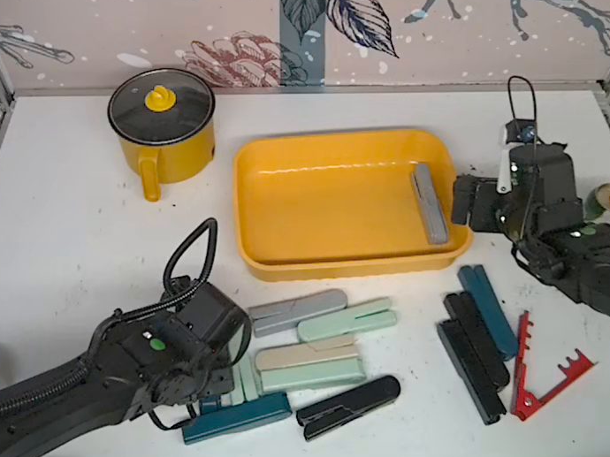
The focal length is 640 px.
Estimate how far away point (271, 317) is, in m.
0.91
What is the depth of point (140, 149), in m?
1.01
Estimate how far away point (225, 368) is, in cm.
77.6
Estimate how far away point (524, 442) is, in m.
0.83
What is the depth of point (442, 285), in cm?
97.3
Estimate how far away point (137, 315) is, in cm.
67.5
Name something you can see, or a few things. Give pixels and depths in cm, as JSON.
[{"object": "mint green pliers", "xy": [381, 311], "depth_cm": 92.1}]
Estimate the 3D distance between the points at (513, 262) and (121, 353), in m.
0.65
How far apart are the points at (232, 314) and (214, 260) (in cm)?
6.2
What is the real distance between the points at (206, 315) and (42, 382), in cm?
19.2
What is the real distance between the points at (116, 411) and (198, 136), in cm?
50.7
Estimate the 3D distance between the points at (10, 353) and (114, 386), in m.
0.43
